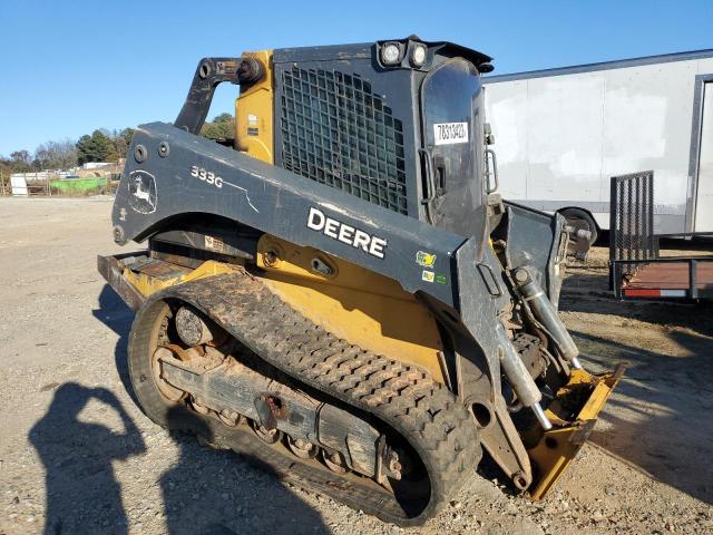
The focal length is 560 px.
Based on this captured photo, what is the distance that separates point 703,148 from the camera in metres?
10.1

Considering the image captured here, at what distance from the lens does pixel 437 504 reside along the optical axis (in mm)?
2764

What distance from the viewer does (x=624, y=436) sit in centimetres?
397

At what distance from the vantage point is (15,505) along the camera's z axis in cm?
326

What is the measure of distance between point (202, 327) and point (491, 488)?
206 centimetres

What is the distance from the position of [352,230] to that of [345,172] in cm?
57

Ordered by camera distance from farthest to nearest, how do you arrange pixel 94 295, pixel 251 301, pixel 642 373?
1. pixel 94 295
2. pixel 642 373
3. pixel 251 301

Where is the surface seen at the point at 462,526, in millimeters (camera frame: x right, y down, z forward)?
(581, 1413, 3057)

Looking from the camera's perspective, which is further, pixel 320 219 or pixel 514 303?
pixel 514 303

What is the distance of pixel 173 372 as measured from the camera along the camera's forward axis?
387 cm

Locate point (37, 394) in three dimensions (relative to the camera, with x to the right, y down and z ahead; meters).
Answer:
(-2.72, 1.08, 4.77)

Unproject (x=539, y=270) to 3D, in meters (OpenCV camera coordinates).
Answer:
(1.34, 0.02, 4.08)

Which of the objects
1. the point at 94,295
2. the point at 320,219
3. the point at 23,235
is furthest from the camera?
the point at 23,235

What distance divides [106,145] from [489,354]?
7169 cm

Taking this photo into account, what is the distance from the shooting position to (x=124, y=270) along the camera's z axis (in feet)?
14.1

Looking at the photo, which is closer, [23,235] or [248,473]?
[248,473]

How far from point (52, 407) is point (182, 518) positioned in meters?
2.04

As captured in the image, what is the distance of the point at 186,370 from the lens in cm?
375

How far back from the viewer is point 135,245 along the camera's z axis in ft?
43.4

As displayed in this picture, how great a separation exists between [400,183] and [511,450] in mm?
1600

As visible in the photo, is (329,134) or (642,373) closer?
(329,134)

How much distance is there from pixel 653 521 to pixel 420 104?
2.61 m

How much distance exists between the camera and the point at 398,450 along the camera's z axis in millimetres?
3037
